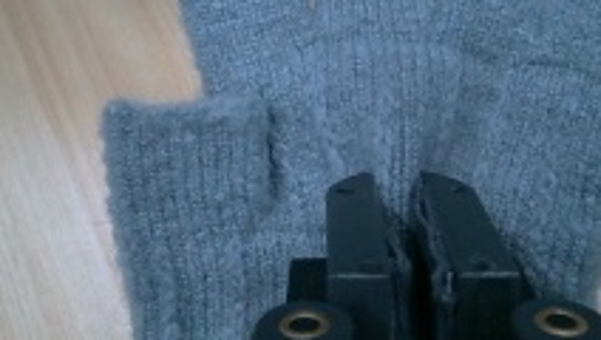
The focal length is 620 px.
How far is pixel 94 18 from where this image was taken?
0.260m

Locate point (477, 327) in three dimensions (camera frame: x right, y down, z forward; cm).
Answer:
(2.1, 1.9, 7.2)

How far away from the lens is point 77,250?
8.80 inches

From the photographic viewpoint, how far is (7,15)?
269 millimetres

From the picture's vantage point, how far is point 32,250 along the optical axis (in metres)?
0.227

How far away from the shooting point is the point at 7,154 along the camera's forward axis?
24.4 cm

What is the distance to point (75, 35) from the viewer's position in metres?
0.259

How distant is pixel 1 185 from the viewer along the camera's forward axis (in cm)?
23.9

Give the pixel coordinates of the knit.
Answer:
(412,66)

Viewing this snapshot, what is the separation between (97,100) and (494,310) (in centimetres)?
20.5

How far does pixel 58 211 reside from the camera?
0.231 metres

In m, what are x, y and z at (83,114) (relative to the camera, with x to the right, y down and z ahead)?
(-0.083, -0.021, 0.244)
